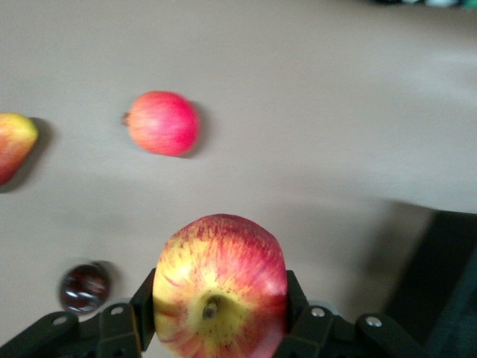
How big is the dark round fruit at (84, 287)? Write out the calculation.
Actual span ≈ 5.7 cm
Endpoints: (84, 264), (84, 313)
Span in pixels = 313 − 264 = 49 px
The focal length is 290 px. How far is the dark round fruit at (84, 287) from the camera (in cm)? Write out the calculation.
Distance from the camera = focal length × actual span ÷ span in pixels = 290 × 5.7 ÷ 49 = 33.7 cm
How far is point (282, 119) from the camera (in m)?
0.368
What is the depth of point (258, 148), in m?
0.372
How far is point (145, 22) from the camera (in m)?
0.367
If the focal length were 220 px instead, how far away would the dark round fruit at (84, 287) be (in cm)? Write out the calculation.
Distance from the camera = focal length × actual span ÷ span in pixels = 220 × 5.7 ÷ 49 = 25.6 cm
